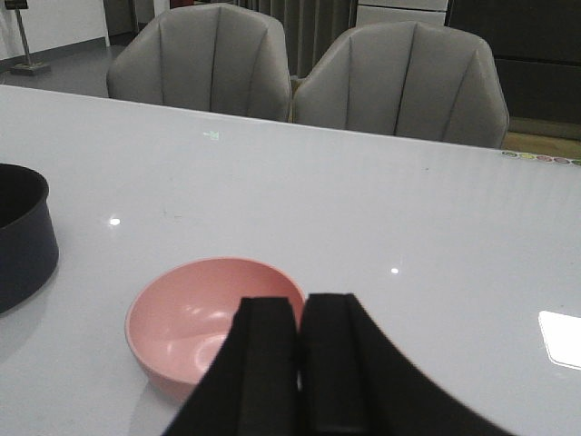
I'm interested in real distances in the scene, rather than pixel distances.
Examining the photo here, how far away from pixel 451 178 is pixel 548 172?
0.505ft

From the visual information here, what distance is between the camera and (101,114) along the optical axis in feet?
2.901

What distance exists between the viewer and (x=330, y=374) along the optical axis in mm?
85

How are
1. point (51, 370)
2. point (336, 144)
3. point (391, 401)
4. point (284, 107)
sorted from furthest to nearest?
point (284, 107), point (336, 144), point (51, 370), point (391, 401)

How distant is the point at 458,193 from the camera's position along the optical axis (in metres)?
0.616

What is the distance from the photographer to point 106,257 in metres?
0.472

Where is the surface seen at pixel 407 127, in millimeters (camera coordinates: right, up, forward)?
(256, 183, 1011)

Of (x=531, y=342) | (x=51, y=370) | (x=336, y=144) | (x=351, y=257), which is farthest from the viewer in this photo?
(x=336, y=144)

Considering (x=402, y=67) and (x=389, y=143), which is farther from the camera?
(x=402, y=67)

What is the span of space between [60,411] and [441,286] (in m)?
0.343

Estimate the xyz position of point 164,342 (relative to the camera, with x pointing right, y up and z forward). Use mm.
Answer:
(-102, -106, 352)

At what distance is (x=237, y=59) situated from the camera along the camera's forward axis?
106.8 centimetres

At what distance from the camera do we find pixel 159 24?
107.9 cm

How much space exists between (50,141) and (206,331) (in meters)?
0.557

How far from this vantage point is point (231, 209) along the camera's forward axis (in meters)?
0.569

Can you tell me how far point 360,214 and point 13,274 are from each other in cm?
37.5

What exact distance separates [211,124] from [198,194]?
0.928 ft

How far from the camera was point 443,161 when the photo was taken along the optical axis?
70.9cm

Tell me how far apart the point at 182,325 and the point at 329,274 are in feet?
0.519

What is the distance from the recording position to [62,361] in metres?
0.356

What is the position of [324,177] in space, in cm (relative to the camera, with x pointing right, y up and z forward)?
(4.5, 4.5, 65.5)

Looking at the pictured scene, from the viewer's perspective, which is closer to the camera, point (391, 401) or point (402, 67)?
point (391, 401)

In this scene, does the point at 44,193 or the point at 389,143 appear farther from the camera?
the point at 389,143
